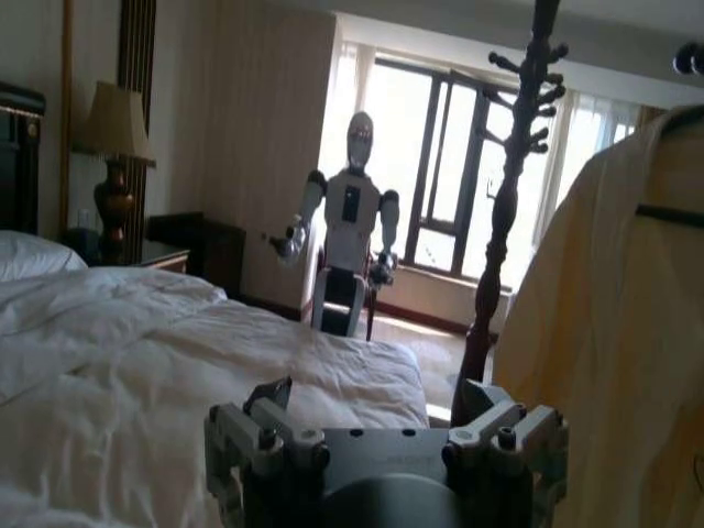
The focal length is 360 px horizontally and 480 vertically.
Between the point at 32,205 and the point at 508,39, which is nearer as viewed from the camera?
the point at 32,205

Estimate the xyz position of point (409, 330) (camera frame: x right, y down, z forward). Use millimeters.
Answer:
(623, 511, 4168)

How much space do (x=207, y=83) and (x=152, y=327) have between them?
2.70 meters

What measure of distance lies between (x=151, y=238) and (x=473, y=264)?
11.867ft

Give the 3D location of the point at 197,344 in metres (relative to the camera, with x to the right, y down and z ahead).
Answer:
(-0.588, 0.202, 1.319)

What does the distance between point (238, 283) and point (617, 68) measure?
3812 millimetres

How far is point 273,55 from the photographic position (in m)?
3.47

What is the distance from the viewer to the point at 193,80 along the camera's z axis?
3.21 m

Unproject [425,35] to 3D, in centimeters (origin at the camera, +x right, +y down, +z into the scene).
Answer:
(64.9, -166.8, 335.1)

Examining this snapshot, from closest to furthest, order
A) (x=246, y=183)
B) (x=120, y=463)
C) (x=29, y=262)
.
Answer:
(x=120, y=463) → (x=29, y=262) → (x=246, y=183)

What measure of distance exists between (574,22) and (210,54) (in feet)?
10.81

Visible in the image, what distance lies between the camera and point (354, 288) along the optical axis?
2002 millimetres

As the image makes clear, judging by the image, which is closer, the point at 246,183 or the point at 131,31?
the point at 131,31

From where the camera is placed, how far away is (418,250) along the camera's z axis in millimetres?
4656

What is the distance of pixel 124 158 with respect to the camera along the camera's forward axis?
7.313 ft

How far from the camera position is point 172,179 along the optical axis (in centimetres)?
313.8

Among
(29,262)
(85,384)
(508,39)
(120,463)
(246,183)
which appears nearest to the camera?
(120,463)

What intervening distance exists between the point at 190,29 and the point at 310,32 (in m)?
1.07

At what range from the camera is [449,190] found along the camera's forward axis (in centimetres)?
456.4

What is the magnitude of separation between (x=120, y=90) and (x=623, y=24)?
150.64 inches

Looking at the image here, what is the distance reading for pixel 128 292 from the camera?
146.0 centimetres

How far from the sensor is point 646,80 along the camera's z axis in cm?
312.7

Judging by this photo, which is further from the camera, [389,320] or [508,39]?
[389,320]
